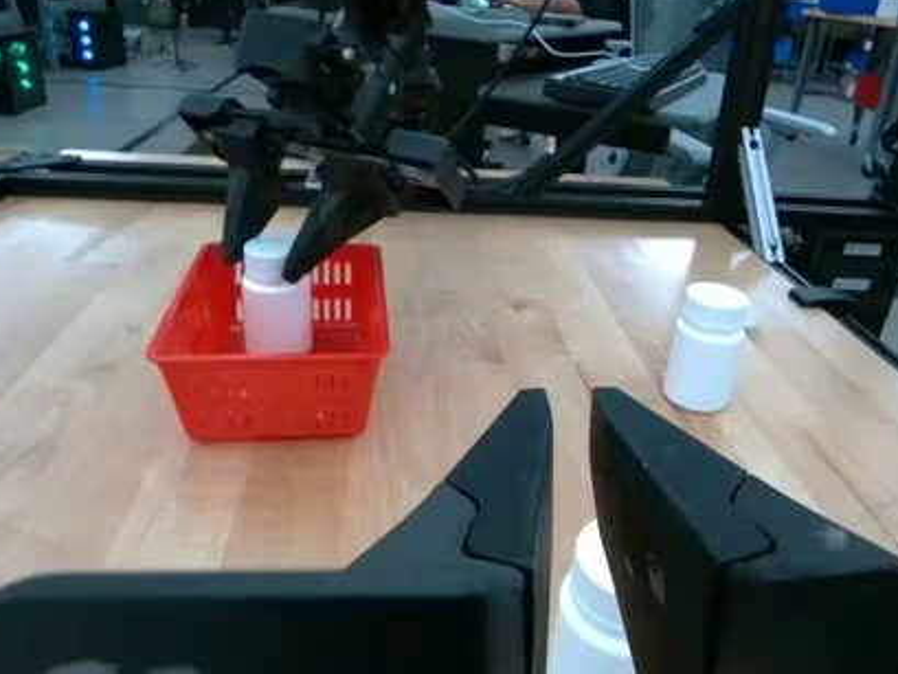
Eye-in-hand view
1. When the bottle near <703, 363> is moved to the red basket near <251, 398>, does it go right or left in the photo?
Left.
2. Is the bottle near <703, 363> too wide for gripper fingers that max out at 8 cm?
No.
